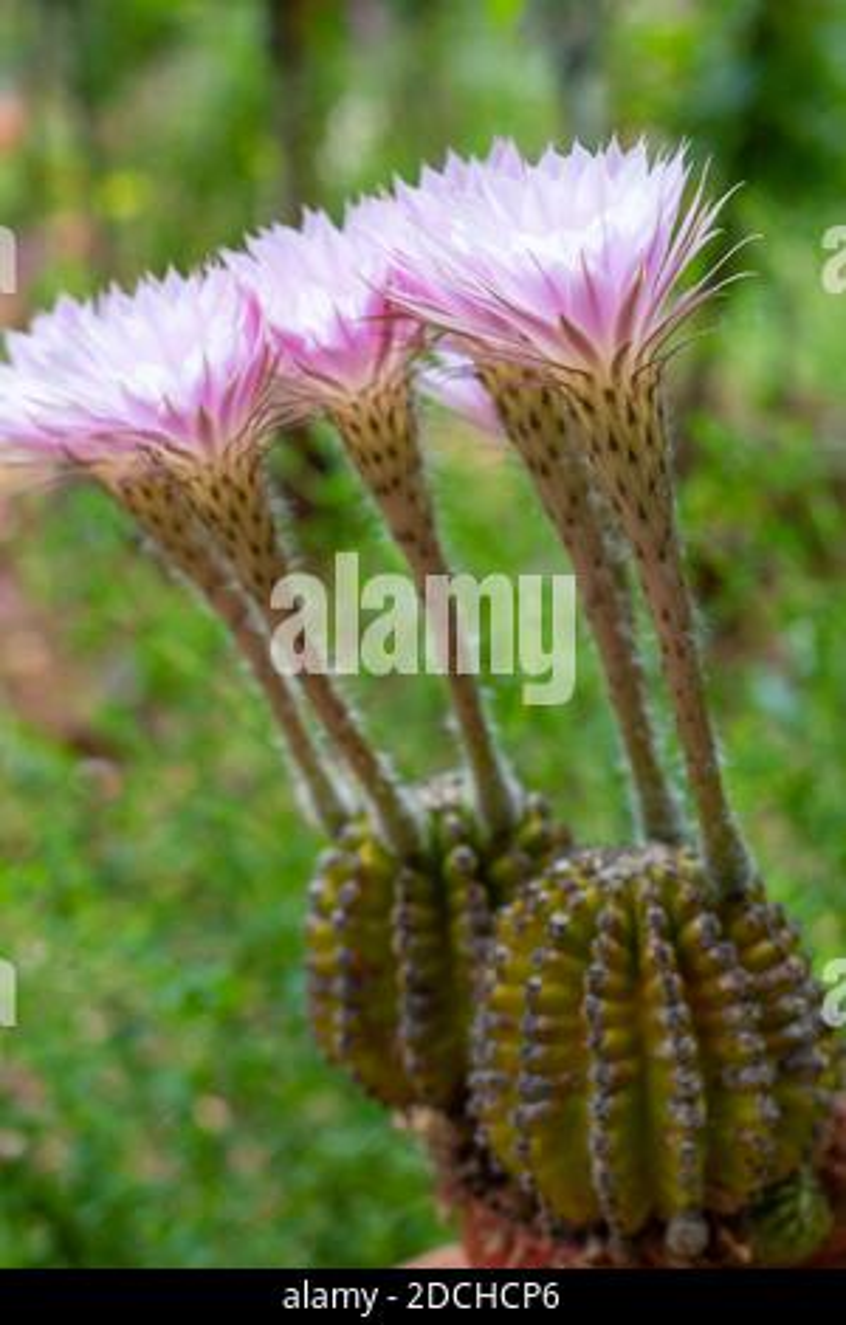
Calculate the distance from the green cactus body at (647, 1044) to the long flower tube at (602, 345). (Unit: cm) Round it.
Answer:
19cm.
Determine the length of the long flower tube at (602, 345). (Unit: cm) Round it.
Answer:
18cm.
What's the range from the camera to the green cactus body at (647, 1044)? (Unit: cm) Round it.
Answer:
73cm.
